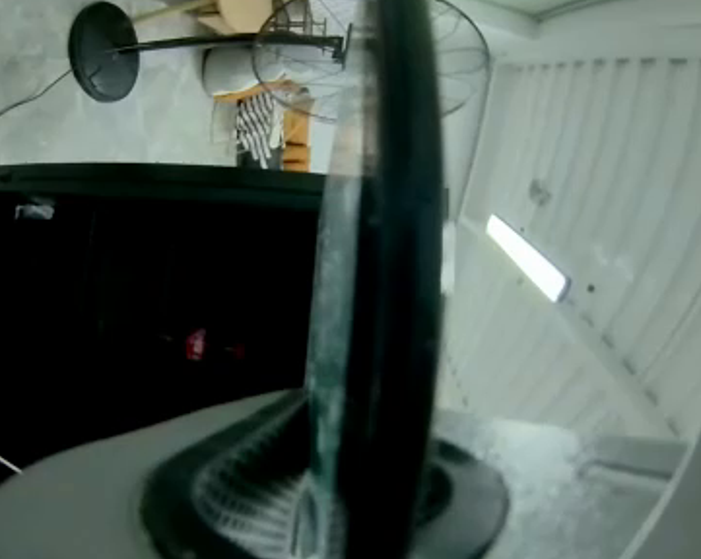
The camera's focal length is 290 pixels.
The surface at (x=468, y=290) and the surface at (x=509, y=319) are 0.88 metres apart.
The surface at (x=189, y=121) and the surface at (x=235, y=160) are 0.94 metres apart.
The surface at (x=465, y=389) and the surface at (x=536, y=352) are 1.30 metres apart.
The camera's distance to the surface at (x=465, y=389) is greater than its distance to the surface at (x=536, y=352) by 1.08 metres.
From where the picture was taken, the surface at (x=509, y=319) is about 2.83 metres away.
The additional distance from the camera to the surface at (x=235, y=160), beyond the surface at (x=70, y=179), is 2.21 metres.
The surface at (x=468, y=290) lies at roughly 3.67 metres from the camera.
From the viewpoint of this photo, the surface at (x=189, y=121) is 1.49 metres away.
